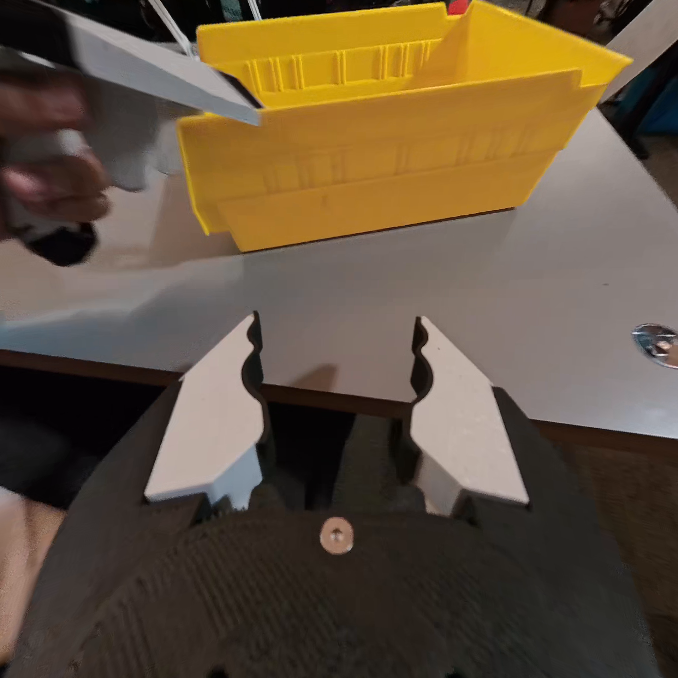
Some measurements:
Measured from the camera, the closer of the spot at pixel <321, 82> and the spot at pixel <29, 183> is the spot at pixel <29, 183>.
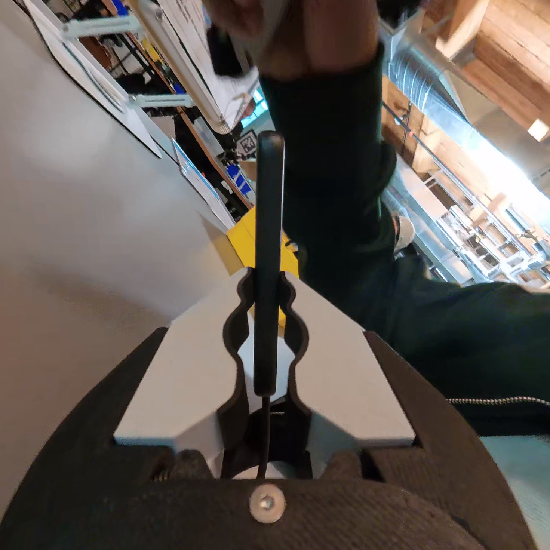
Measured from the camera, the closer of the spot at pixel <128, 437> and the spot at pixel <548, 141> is the spot at pixel <128, 437>.
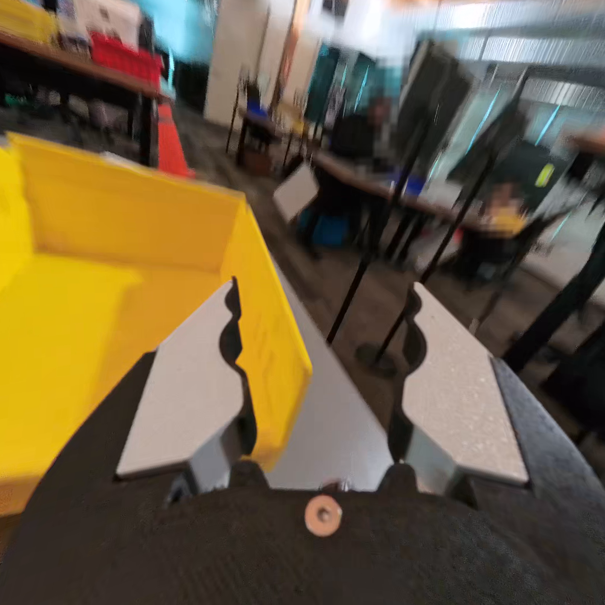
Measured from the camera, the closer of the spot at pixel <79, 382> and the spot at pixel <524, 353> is the spot at pixel <79, 382>.
